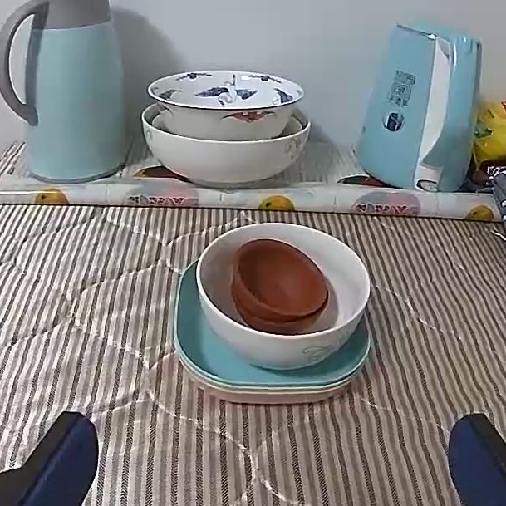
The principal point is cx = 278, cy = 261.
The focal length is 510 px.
how far is the blue kettle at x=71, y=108 from the camera along each axis (x right, y down, z forward)? give three numbers in cm. (-22.4, -19.4, 51.3)
